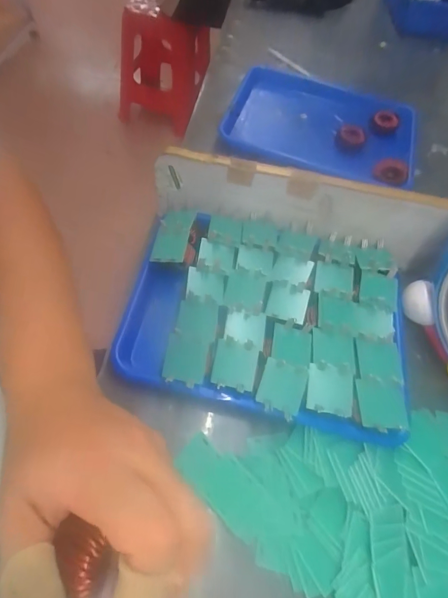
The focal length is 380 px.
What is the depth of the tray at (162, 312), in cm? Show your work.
Edges: (116, 332), (407, 432)
Actual span ≈ 37.3 cm
Span in the image = √((407 − 116)² + (432 − 332)²) = 308 px
Distance = focal length × actual span ÷ span in the image = 380 × 37.3 ÷ 308 = 46.0 cm
